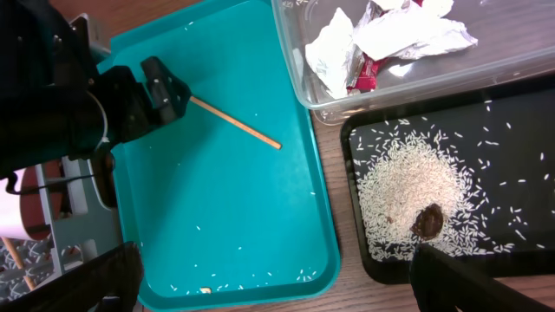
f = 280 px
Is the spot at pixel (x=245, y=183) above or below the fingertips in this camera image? above
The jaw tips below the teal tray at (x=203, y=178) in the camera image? yes
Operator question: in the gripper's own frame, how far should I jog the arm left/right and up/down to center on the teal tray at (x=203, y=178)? left 4.1 inches / down 4.9 inches
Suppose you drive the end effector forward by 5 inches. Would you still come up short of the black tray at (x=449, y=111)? yes
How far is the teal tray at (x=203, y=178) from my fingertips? about 12.5 inches
